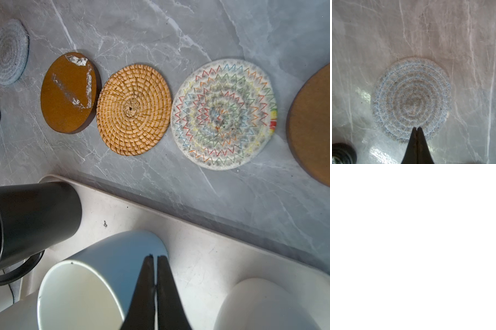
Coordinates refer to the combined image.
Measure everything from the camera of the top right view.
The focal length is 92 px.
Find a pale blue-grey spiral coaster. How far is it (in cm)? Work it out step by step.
Pixel: (411, 97)
Endpoints: (385, 134), (438, 65)
Size in pixels = sqrt((438 - 385)^2 + (134 - 65)^2) = 87 px
Actual size: about 10.6 cm
Distance from the camera = focal length * actual size / size in pixels = 92 * 10.6 / 87 = 11.2 cm
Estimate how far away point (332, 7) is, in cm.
10.2
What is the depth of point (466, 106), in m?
0.137
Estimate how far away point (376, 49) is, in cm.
11.2
